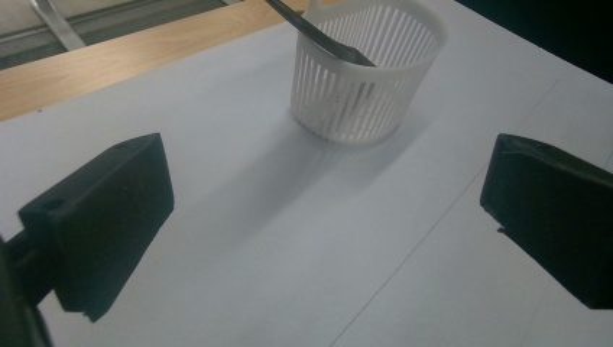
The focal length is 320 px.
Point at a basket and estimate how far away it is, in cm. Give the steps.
Position in the image: (352, 97)
Endpoints: (295, 63), (423, 76)
Size in pixels = sqrt((423 - 295)^2 + (76 - 63)^2) = 129 px
Real size: about 10.3 cm
Depth = focal length * real size / size in pixels = 320 * 10.3 / 129 = 25.6 cm
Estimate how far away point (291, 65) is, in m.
0.360
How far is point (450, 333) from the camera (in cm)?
21.4
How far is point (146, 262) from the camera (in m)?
0.211
